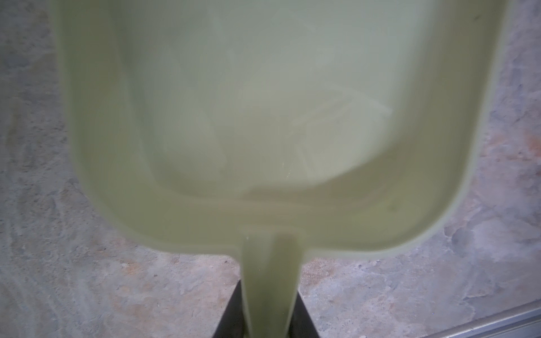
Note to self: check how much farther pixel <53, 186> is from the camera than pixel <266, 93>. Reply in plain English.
The gap is 2 cm.
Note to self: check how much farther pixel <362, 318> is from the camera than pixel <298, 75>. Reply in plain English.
The gap is 7 cm.
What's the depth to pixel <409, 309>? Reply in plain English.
Somewhere near 16 cm.
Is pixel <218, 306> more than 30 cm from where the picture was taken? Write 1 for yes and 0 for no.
0
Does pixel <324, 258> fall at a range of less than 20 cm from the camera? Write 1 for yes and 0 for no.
1
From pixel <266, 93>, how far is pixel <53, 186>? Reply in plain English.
About 14 cm apart.
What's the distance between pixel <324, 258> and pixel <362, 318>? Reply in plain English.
They're about 7 cm apart.
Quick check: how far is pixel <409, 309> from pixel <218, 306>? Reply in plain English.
The distance is about 16 cm.
